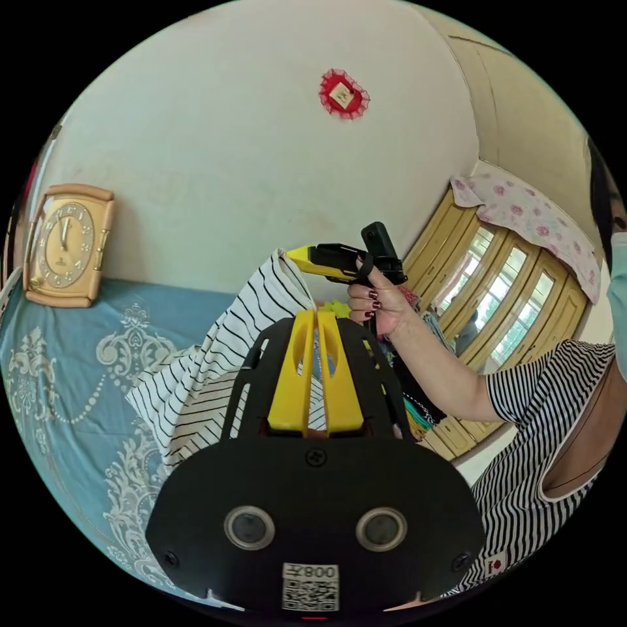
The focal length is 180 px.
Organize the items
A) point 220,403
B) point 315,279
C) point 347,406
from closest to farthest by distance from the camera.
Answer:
point 347,406 < point 220,403 < point 315,279

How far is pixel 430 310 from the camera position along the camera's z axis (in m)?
1.595

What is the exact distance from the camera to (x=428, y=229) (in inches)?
61.37

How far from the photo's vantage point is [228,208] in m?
0.608

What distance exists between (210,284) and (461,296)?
195.4 cm

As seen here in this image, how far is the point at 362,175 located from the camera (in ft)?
2.694

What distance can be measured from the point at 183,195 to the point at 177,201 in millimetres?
30

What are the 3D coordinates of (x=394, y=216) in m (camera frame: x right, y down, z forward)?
(0.610, -0.812, 1.232)

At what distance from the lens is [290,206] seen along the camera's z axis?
2.473 feet

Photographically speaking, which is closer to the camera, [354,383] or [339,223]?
[354,383]

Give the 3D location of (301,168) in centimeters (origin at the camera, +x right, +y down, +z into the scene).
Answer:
(-6.6, -66.7, 64.8)

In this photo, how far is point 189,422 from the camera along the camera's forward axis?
332 millimetres

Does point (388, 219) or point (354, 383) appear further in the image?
point (388, 219)

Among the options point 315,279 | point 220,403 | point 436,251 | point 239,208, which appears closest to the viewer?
point 220,403

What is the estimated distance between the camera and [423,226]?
1628 mm

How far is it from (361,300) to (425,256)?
70.80 inches

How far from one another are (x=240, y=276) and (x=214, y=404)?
63.3cm

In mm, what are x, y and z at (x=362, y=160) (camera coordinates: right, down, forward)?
(246, -854, 749)

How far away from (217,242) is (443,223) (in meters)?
1.979

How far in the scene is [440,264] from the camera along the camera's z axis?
1.495m

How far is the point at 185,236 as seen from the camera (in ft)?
1.874

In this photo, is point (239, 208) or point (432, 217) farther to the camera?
point (432, 217)

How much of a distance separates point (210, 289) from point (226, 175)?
1.672ft
